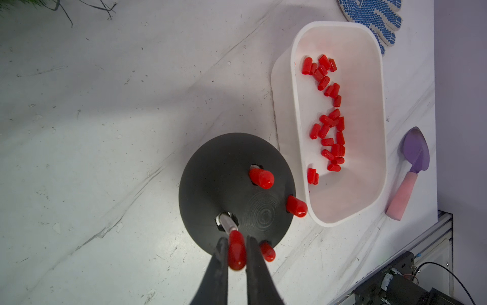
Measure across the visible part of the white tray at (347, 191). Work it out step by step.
Real size ≈ 16.6 cm
Opposite edges: (277, 127), (384, 119)
Size in pixels = √((384 − 277)² + (127 − 119)²) = 107 px
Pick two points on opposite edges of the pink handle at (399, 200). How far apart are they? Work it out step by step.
Real size ≈ 10.4 cm
Opposite edges: (392, 218), (411, 172)
Size in pixels = √((411 − 392)² + (218 − 172)²) = 50 px
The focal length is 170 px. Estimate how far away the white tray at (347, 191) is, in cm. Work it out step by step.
Distance from the camera = focal length × real size ÷ size in pixels = 170 × 16.6 ÷ 107 = 26.4 cm
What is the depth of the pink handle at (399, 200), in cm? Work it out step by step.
Distance from the camera = focal length × real size ÷ size in pixels = 170 × 10.4 ÷ 50 = 35.4 cm
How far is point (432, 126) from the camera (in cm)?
43.7
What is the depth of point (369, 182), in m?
0.281
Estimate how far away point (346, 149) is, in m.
0.315
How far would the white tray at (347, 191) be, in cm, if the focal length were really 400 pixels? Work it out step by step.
Distance from the camera = focal length × real size ÷ size in pixels = 400 × 16.6 ÷ 107 = 62.1 cm
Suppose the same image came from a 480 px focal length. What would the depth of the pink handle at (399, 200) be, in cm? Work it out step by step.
Distance from the camera = focal length × real size ÷ size in pixels = 480 × 10.4 ÷ 50 = 99.8 cm
